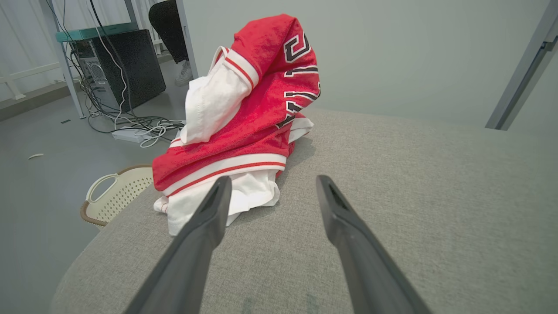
### Work out how far the surface at 39,133 is from the surface at 162,95.
0.80 m.

### What's the distance from my viewpoint to the surface at 162,95?
1.70 m.

### Seen from the camera, which is farther off, the surface at 375,12 or the surface at 444,123?
The surface at 375,12.

